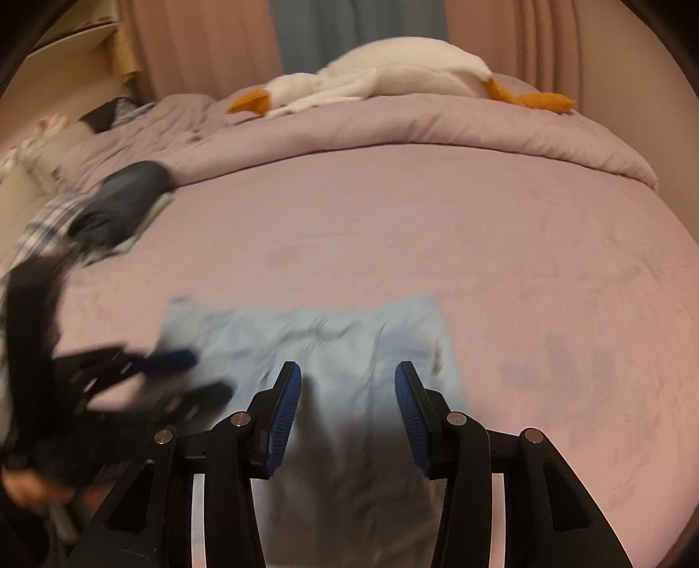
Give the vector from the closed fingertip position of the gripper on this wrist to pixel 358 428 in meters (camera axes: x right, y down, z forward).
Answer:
(0.004, 0.034, 0.004)

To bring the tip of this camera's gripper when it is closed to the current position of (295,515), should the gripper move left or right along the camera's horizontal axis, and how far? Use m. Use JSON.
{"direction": "left", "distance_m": 0.030}

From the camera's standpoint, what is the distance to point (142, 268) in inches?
12.39

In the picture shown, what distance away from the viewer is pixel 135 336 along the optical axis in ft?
0.75

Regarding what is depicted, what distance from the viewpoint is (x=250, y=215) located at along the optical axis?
13.20 inches

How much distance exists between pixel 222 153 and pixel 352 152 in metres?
0.26

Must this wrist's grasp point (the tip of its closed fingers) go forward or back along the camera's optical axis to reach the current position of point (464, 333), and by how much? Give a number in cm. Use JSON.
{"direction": "forward", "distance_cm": 5.1}

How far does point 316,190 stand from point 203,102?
3.412 ft

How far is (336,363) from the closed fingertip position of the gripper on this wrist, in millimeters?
29

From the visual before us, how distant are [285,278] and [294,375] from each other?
0.491ft

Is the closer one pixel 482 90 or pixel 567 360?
pixel 567 360

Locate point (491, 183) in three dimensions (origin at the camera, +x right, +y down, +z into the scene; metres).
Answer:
(0.195, -0.158, 0.304)

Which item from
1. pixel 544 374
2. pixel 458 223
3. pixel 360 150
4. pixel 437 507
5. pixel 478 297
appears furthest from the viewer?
pixel 360 150

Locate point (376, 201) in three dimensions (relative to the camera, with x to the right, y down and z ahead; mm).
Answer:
(33, -117, 306)

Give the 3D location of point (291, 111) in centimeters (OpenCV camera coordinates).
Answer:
(-12.5, -40.6, 46.8)

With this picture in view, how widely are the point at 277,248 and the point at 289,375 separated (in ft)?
0.65

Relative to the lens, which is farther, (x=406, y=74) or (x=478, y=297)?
(x=406, y=74)

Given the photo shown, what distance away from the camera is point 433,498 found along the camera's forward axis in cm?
10.5

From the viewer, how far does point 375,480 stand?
0.380 feet

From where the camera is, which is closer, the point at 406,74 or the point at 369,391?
the point at 369,391

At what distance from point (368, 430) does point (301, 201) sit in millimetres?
293

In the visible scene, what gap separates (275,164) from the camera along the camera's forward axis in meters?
0.44

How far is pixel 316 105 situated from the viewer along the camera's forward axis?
459mm

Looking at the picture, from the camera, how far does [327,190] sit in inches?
13.38

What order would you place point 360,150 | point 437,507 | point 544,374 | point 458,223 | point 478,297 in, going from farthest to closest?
point 360,150 > point 458,223 > point 478,297 > point 544,374 > point 437,507

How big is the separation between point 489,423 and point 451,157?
15.28 inches

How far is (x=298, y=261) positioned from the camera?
258 millimetres
